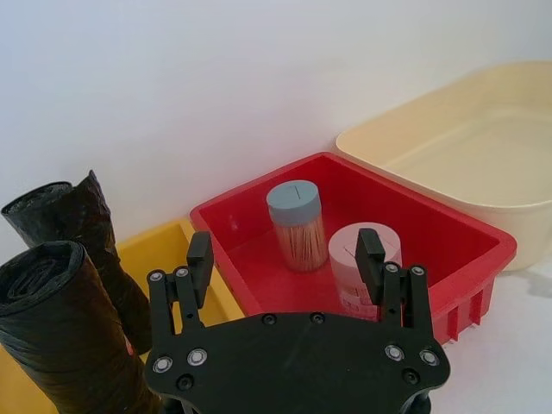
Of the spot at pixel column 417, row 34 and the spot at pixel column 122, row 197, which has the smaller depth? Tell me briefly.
The nearer one is the spot at pixel column 122, row 197.

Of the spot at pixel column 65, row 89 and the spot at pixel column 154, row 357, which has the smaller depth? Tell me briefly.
The nearer one is the spot at pixel column 154, row 357.

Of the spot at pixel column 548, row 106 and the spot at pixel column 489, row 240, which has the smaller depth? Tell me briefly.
The nearer one is the spot at pixel column 489, row 240.

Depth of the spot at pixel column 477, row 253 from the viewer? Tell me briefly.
Estimated at 26.2cm.

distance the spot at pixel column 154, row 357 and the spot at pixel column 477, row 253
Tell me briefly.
Around 25.1cm.

